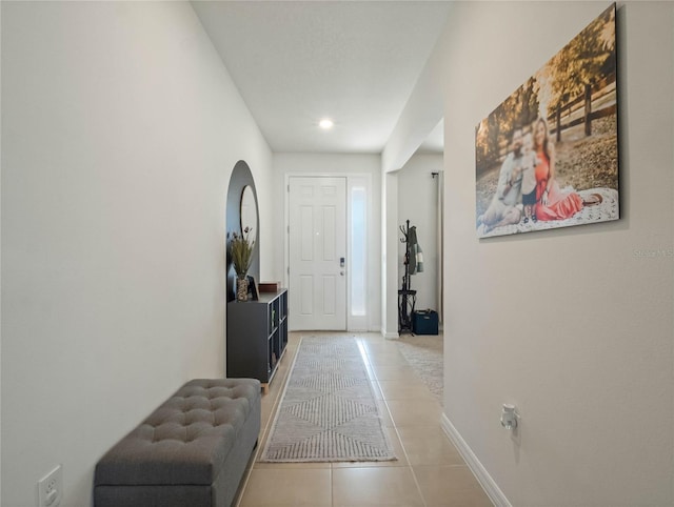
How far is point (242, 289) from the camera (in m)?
3.07
